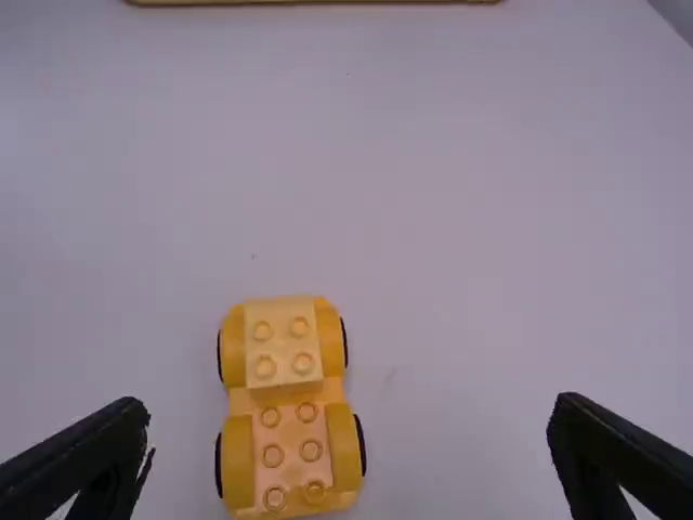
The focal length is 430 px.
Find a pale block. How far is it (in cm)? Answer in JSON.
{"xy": [283, 342], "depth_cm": 18.3}
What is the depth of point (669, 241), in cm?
28.2
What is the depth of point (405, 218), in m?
0.270
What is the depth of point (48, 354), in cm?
20.7
